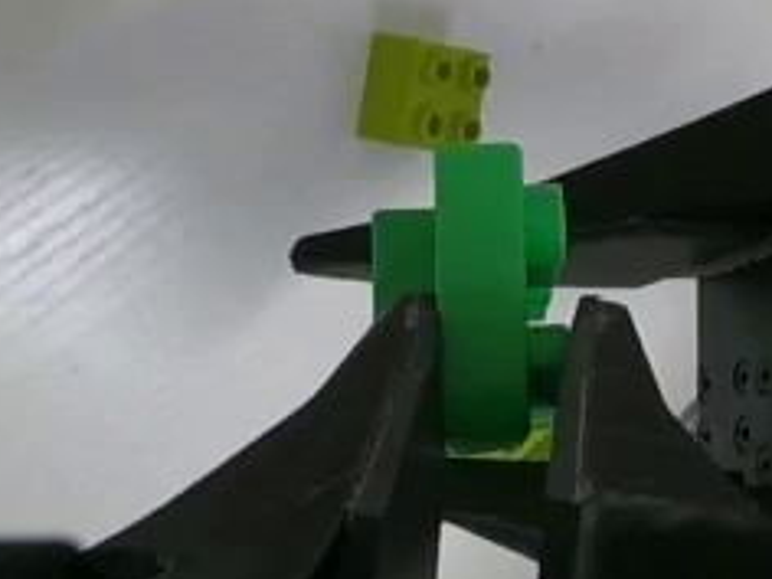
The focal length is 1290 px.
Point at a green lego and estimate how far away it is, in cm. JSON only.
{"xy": [426, 89], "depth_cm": 37.0}
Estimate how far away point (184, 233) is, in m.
0.337
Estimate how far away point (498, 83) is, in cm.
42.3
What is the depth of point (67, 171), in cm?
30.6
